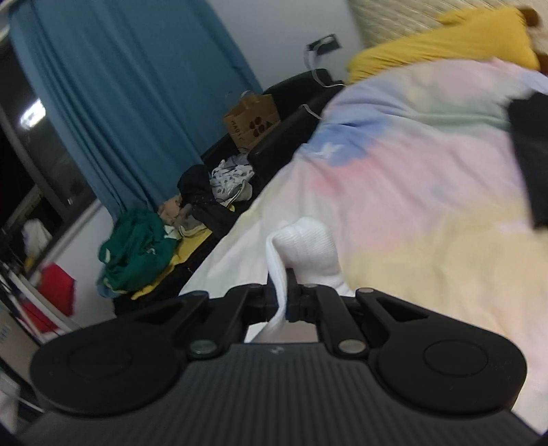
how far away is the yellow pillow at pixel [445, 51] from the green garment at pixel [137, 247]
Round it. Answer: Around 151 cm
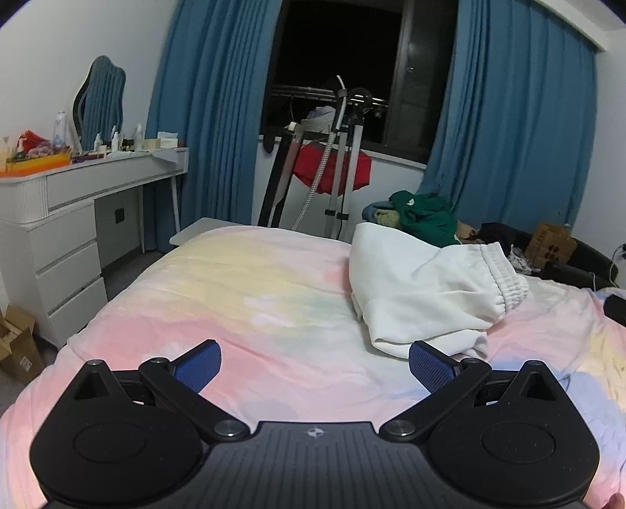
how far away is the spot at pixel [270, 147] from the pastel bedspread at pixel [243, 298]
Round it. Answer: Around 168 cm
